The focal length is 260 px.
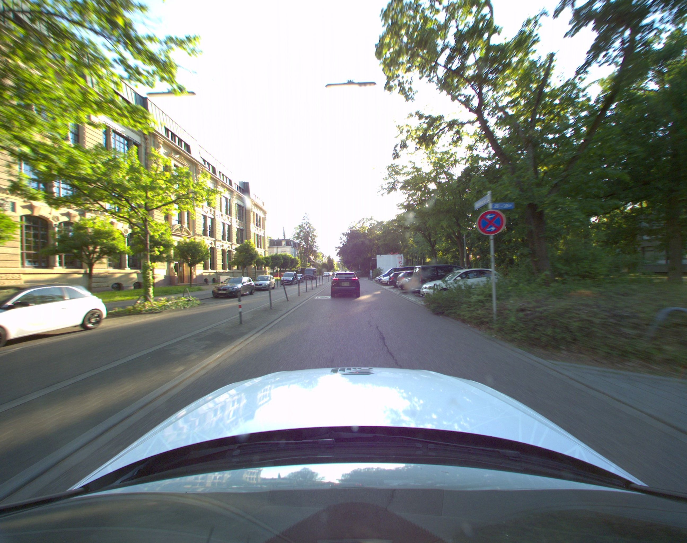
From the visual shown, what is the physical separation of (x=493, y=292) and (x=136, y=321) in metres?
12.1

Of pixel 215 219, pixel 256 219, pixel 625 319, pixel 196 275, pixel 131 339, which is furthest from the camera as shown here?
pixel 256 219

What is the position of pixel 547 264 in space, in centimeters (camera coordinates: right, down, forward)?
(673, -19, 866)

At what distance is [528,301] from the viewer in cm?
592

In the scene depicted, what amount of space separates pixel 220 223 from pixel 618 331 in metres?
46.0

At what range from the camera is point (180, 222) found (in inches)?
1255

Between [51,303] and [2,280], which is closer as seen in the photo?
[51,303]

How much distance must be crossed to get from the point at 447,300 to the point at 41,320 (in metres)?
11.5

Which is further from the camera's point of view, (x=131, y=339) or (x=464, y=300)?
(x=464, y=300)

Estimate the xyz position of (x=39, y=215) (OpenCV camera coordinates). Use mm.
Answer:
(-20894, -3669, 17406)

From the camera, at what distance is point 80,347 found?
5906 mm

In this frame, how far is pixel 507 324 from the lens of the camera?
559 cm

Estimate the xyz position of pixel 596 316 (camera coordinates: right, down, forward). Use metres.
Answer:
(4.44, 0.82, 4.60)

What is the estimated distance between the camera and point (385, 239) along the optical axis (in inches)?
2070

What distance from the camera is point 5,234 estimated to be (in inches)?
430

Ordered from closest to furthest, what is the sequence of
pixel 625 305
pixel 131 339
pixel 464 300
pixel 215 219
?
pixel 625 305, pixel 131 339, pixel 464 300, pixel 215 219

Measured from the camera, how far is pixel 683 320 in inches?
153

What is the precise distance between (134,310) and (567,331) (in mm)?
14570

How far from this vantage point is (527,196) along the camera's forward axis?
7.97m

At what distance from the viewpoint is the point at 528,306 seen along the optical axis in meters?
5.65

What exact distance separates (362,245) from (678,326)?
64856 mm

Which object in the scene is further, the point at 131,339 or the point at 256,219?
the point at 256,219

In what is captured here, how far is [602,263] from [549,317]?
5375 mm
